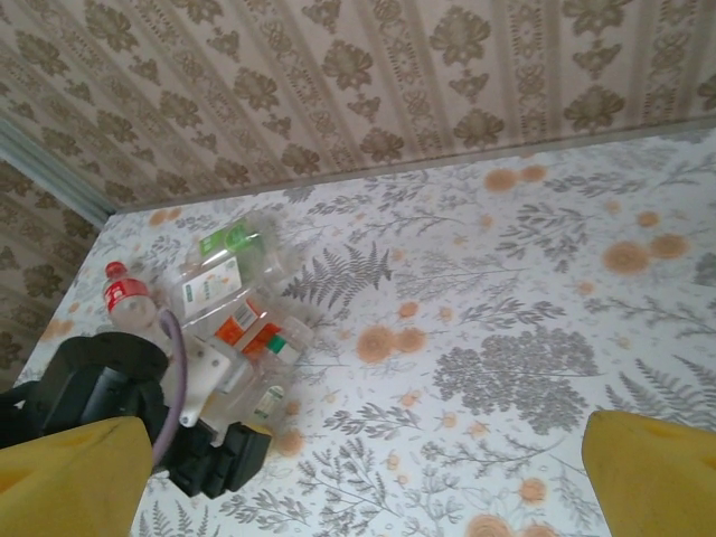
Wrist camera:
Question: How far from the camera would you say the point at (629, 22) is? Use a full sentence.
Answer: The estimated depth of the point at (629, 22) from the camera is 452 mm.

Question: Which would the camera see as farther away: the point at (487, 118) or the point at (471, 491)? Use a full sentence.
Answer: Comparing the point at (487, 118) with the point at (471, 491), the object at greater depth is the point at (487, 118).

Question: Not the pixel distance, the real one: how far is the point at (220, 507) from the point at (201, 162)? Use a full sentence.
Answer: As the crow flies, the point at (220, 507) to the point at (201, 162) is 543 mm.

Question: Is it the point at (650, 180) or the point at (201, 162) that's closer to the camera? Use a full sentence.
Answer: When the point at (650, 180) and the point at (201, 162) are compared by distance to the camera, the closer is the point at (650, 180).

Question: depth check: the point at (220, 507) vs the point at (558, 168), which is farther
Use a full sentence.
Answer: In this photo, of the point at (220, 507) and the point at (558, 168), the more distant one is the point at (558, 168).

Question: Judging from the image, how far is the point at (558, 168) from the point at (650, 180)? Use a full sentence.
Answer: As the crow flies, the point at (558, 168) to the point at (650, 180) is 100 mm.

